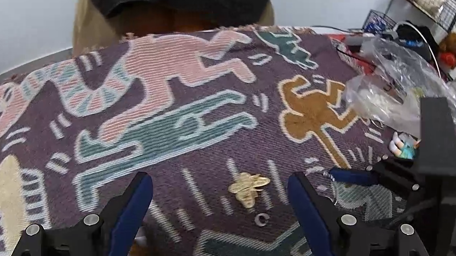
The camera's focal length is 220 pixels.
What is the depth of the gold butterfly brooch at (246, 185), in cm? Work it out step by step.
Actual span ≈ 2.8 cm
Endpoints: (235, 178), (258, 193)
Span in pixels = sqrt((258 - 235)^2 + (193 - 178)^2) = 27 px
Depth = focal length * actual span / span in pixels = 220 * 2.8 / 27 = 22.8 cm
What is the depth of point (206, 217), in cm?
19.5
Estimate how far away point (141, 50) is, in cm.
30.2
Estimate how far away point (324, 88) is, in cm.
34.6
